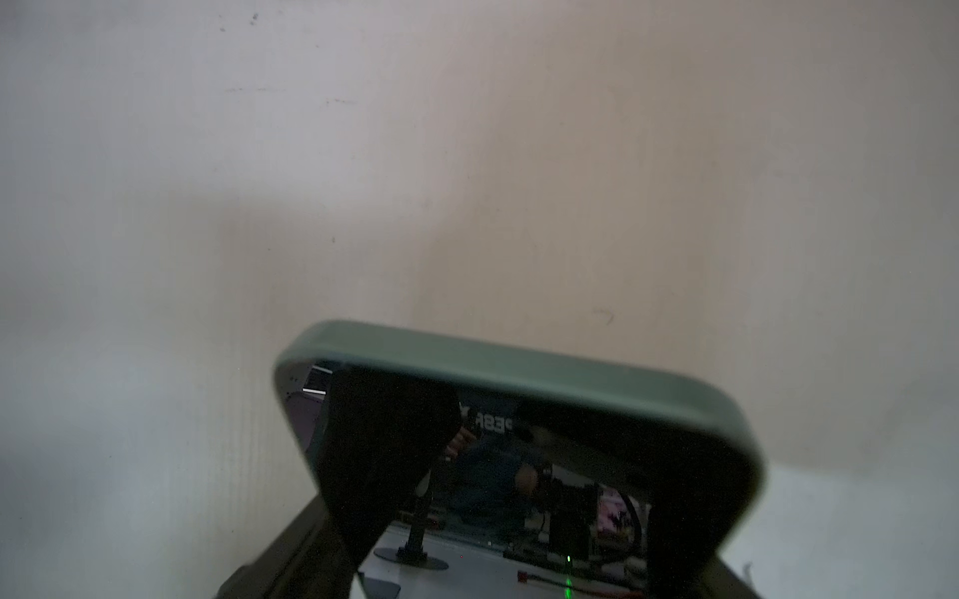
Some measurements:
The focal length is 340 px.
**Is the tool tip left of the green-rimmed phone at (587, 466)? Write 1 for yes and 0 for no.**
1

